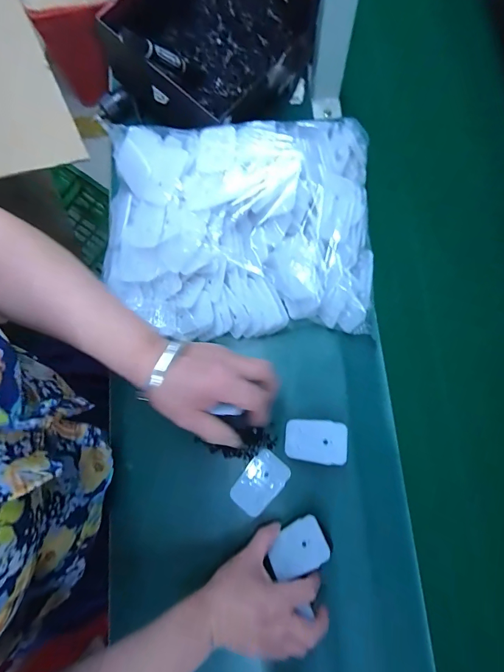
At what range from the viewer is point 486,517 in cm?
41.6

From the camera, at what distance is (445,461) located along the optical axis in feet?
1.46

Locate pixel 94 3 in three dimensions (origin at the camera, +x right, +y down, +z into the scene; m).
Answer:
(-0.412, -0.867, 0.943)

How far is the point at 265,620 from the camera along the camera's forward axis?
1.108 feet

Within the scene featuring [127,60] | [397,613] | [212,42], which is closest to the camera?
[397,613]

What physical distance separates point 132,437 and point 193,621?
0.21 metres

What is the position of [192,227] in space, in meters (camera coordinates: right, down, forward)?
(-0.070, -0.126, 0.421)

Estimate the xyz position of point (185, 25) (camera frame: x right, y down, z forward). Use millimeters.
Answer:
(-95, -442, 516)

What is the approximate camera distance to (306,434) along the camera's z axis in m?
0.41

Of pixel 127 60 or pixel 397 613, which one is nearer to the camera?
pixel 397 613

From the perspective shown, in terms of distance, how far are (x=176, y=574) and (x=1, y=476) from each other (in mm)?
258

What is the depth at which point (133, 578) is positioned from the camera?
0.39 metres

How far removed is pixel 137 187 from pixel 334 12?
0.36 metres

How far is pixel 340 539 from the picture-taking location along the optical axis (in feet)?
1.34

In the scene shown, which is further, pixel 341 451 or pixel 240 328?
pixel 240 328

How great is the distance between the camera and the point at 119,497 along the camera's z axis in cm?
43.2

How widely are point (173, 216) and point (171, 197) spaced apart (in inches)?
0.82

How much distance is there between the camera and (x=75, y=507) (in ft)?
1.14

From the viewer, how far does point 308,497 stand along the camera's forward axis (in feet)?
1.41

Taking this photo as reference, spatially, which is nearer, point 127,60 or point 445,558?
point 445,558

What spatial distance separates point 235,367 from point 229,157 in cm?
24.8

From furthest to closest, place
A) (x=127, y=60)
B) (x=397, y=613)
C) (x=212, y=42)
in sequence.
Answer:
(x=212, y=42) > (x=127, y=60) > (x=397, y=613)

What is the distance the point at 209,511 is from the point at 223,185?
37.4cm
